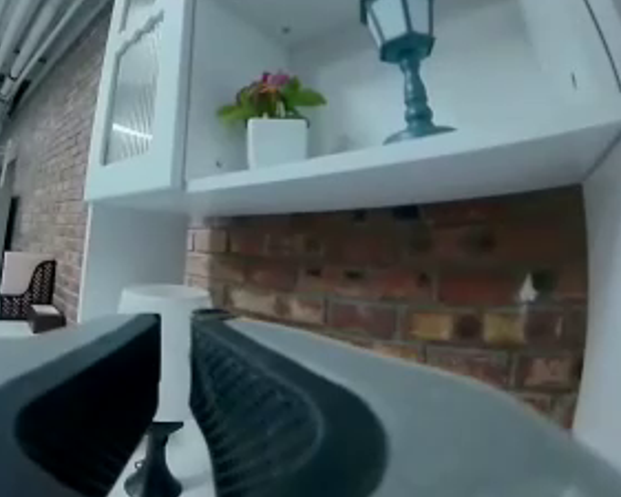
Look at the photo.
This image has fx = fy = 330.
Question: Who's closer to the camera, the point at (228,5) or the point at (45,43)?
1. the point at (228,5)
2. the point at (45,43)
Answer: 1.

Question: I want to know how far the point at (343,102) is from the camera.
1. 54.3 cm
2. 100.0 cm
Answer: 1.

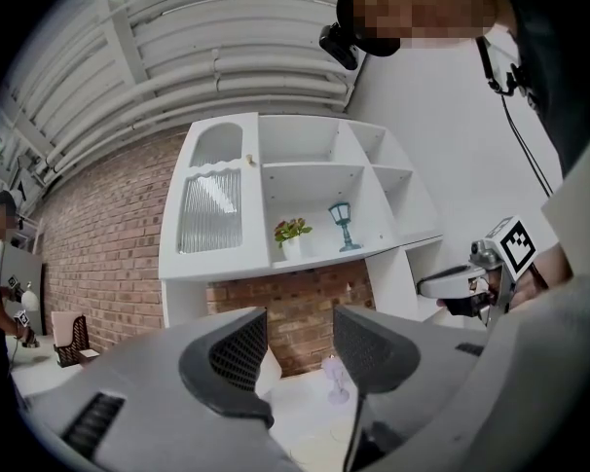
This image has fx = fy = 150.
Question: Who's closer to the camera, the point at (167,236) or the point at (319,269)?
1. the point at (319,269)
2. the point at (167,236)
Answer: 2.

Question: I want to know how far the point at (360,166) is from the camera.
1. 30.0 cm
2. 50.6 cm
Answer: 2.

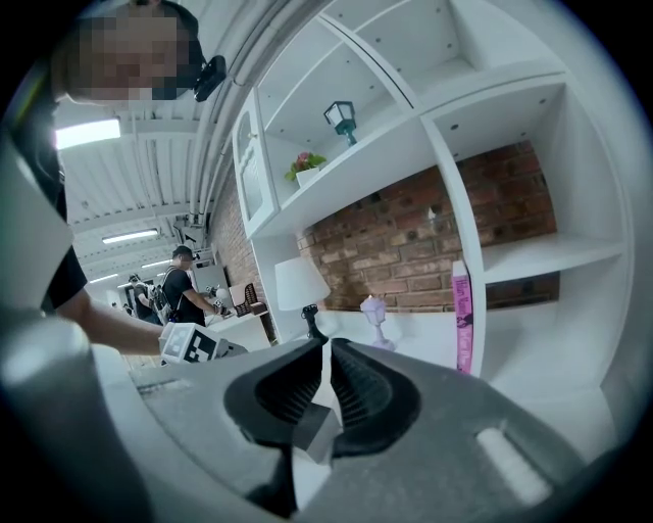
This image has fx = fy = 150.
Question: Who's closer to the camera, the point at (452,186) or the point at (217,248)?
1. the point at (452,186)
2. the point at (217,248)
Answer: 1.

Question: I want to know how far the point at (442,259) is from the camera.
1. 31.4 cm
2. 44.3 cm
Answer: 2.

